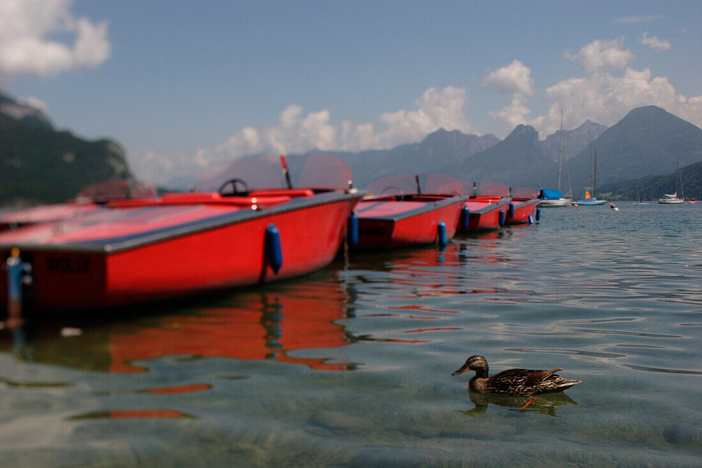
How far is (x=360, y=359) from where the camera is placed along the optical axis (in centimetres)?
337

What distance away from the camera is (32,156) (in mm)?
2822

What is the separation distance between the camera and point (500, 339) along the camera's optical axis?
12.8 feet

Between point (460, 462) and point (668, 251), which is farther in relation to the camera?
point (668, 251)

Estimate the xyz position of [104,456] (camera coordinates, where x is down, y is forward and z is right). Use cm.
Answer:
(89, 204, -98)

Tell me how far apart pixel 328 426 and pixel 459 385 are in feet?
3.01

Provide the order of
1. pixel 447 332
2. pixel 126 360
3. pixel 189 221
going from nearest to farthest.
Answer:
1. pixel 126 360
2. pixel 447 332
3. pixel 189 221

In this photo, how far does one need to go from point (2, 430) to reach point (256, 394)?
1135 mm

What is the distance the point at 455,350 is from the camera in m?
3.60

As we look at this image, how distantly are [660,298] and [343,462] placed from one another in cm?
492

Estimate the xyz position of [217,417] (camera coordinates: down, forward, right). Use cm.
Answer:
(87, 243, -63)

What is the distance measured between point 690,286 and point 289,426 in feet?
19.9

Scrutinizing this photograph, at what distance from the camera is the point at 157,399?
262 cm

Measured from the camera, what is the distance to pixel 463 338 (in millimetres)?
3934

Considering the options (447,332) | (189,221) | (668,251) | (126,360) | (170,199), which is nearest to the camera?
(126,360)

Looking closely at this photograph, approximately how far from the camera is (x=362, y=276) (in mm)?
7301

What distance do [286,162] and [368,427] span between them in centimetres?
660

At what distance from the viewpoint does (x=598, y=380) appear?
9.93 feet

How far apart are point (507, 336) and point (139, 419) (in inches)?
107

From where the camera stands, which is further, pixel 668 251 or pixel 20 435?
pixel 668 251

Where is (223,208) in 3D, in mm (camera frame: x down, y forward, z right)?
(-282, 5660, -1413)

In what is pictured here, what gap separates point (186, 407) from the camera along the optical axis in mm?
2527

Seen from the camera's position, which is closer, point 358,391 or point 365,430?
point 365,430
